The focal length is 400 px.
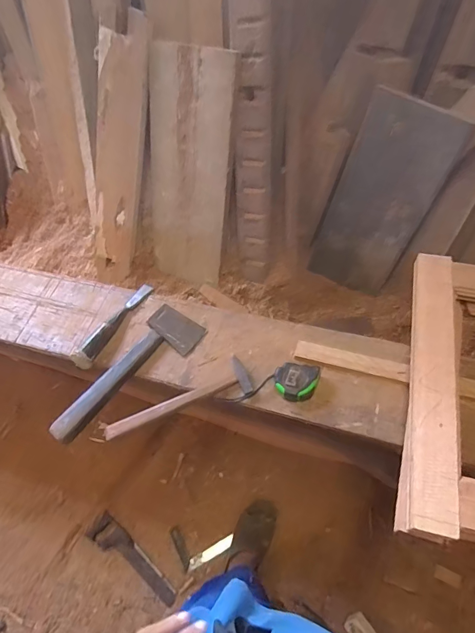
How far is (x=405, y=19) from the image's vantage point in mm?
1148

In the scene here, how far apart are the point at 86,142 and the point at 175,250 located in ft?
1.57

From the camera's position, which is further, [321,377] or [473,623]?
[473,623]

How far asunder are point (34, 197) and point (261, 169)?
112.8cm

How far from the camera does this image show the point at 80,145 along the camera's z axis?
140.8 centimetres

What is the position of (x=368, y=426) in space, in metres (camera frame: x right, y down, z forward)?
(0.231, 0.195, 0.709)

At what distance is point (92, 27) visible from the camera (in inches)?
47.12

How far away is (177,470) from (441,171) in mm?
1213

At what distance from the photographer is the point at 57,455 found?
1.42 metres

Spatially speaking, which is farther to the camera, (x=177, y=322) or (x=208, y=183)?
(x=208, y=183)

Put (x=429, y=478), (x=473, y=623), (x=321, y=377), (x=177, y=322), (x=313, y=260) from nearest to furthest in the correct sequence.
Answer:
(x=429, y=478)
(x=321, y=377)
(x=177, y=322)
(x=473, y=623)
(x=313, y=260)

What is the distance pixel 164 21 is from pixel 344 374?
3.498ft

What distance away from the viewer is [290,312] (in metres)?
1.39

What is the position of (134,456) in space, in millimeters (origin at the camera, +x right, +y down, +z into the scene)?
(-357, 483, 1381)

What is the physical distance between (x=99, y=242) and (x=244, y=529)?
3.619 feet

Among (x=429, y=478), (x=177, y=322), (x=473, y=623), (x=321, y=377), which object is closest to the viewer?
(x=429, y=478)

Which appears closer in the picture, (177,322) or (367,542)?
(177,322)

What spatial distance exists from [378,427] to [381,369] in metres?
0.11

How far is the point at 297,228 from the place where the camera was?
4.824 feet

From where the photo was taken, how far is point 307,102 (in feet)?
4.32

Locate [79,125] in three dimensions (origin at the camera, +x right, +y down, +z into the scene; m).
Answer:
(-0.536, -0.647, 1.358)

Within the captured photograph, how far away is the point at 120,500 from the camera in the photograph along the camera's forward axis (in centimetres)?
131.8

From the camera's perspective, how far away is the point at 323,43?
4.020ft
